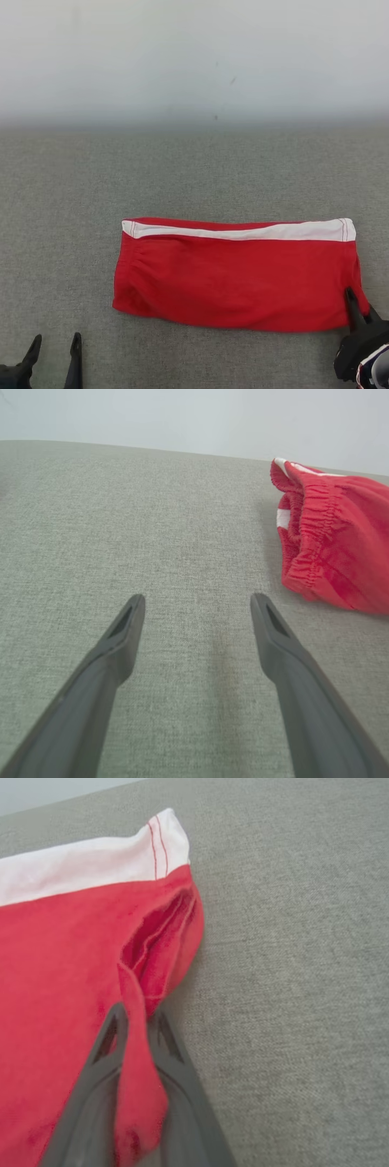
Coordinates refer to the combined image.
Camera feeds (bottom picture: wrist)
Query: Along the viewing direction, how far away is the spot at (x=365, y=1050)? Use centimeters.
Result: The camera is 11.8 cm from the spot at (x=365, y=1050).
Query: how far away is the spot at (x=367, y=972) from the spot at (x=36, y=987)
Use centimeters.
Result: Just about 13.2 cm.
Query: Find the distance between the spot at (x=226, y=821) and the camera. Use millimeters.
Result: Somewhere near 228 mm.
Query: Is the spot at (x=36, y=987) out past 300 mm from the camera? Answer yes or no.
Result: no
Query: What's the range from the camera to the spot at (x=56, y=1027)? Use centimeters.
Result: Looks like 12.4 cm.
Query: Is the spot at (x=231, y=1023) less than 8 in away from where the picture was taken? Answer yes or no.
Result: yes
